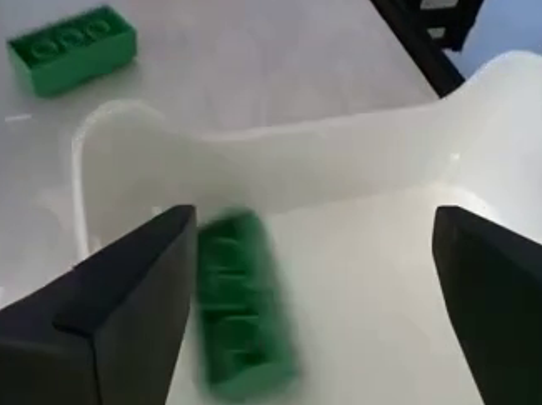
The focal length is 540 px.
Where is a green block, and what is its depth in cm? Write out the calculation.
Pixel: (242, 300)
Opposite edges: (218, 217), (256, 396)
Size in the image = √((256 - 218)² + (396 - 217)²) = 183 px
Actual size ≈ 7.0 cm
Depth = focal length · actual size / size in the image = 540 · 7.0 / 183 = 20.7 cm
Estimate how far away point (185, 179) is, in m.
0.221
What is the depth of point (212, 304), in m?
0.199
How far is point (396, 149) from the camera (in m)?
0.248
